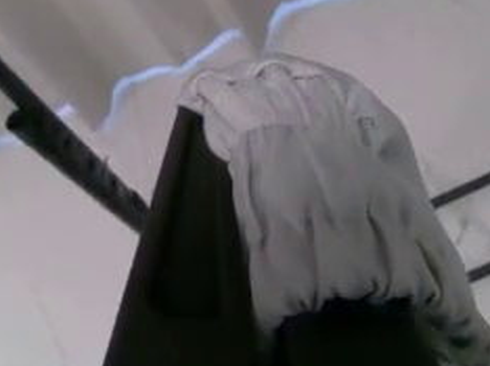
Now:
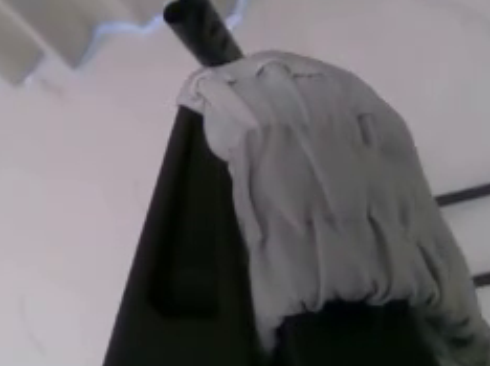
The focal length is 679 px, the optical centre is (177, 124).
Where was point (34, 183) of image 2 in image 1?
out of view
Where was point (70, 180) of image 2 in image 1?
out of view
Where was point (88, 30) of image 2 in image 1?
out of view
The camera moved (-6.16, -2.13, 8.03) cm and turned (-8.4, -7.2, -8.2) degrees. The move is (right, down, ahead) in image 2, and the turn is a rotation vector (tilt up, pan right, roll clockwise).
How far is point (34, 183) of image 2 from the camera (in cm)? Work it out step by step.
In image 1: out of view, so can't triangulate
Depth by eye ≈ 154.2 cm
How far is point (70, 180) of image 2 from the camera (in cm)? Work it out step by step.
In image 1: out of view, so can't triangulate
Depth by eye ≈ 150.1 cm
